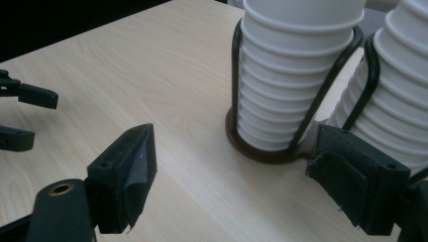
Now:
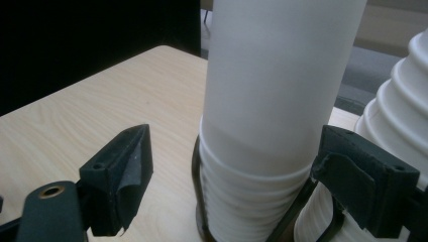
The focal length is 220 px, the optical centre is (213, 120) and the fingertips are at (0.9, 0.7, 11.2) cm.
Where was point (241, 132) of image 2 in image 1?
out of view
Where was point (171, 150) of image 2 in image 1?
[202, 77]
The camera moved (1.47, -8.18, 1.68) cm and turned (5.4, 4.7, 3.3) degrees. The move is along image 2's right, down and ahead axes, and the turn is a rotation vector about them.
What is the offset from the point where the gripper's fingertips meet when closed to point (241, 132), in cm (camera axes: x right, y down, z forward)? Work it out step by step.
Same point in image 1: out of view, so can't triangulate
Estimated depth ≈ 12.8 cm
Right of the camera = (x - centre x) · depth / focal length = (241 - 213) · 12.8 / 220 = 1.6 cm
Down from the camera = (y - centre y) · depth / focal length = (132 - 120) · 12.8 / 220 = 0.7 cm
From the fingertips = (right, down, depth) - fingertips = (1.6, 0.7, 12.8) - (0.9, 0.7, 11.2) = (0.7, 0.0, 1.6) cm
Would the fingertips close on that exact spot? maybe
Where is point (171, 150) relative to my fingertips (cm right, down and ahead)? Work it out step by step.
Same point in image 1: (202, 77)
Lens distortion: small
With the camera's turn undone = (202, 77) rotated by (-5.4, -4.7, -3.3) degrees = (182, 99)
Disparity in y = 99 - 150 = -51 px
Pixels from centre = 99 - 120 = -21 px
Depth = (focal length · move down - pixels from centre · move ahead) / disparity = (220 · (-8.18) - (-21) · 1.68) / (-51) = (-1799.6 - (-35.28)) / (-51) = -1764.32 / (-51) = 34.6 cm
Right of the camera = (x - centre x) · depth / focal length = (171 - 213) · 34.6 / 220 = -6.6 cm
Down from the camera = (y - centre y) · depth / focal length = (150 - 120) · 34.6 / 220 = 4.7 cm
From the fingertips = (right, down, depth) - fingertips = (-6.6, 4.7, 34.6) - (0.9, 0.7, 11.2) = (-7.5, 4.0, 23.4) cm
Would the fingertips close on that exact spot? no
